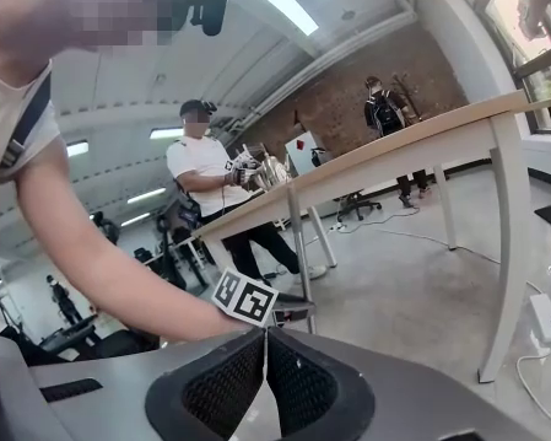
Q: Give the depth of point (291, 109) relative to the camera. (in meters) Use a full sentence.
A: In camera coordinates, point (291, 109) has a depth of 3.2m.
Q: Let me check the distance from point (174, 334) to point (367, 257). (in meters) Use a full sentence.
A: From point (174, 334) to point (367, 257) it is 1.4m.
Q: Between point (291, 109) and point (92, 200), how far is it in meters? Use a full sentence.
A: The direct distance between point (92, 200) and point (291, 109) works out to 4.8m.
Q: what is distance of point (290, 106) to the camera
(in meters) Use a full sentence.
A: Along the camera's viewing axis, point (290, 106) is 3.2m out.
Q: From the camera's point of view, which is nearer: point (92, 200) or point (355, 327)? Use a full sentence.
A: Measured from the camera, the closer of point (92, 200) and point (355, 327) is point (355, 327).
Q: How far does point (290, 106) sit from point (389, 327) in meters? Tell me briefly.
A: Straight-line distance, point (389, 327) to point (290, 106): 3.6m.
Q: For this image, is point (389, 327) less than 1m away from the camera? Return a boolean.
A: true
